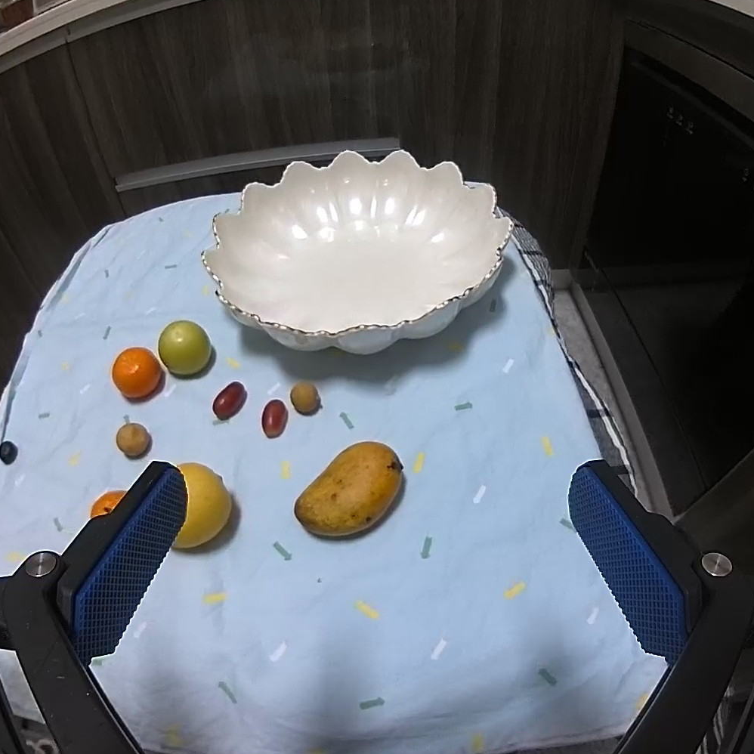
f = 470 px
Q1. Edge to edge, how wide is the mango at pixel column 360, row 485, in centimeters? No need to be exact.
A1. 5 cm

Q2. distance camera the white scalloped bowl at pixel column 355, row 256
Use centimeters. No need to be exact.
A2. 48 cm

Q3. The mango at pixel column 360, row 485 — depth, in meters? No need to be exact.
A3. 0.28 m

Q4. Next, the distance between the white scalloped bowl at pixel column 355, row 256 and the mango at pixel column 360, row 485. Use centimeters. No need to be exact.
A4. 26 cm

